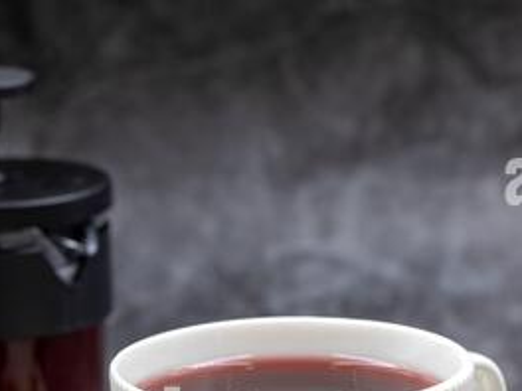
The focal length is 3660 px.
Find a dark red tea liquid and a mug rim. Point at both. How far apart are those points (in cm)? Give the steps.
Dark red tea liquid: pixel (289, 380), depth ≈ 93.7 cm
Mug rim: pixel (287, 320), depth ≈ 94.3 cm
Difference in the image plane ≈ 1.5 cm
Depth difference = 94.3 - 93.7 = 0.6 cm
Straight-line distance = √(difference in the image plane² + depth difference²) = √(1.5² + 0.6²) = 1.6 cm
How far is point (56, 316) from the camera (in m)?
1.059
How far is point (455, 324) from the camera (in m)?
1.317
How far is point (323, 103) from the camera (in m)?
1.381
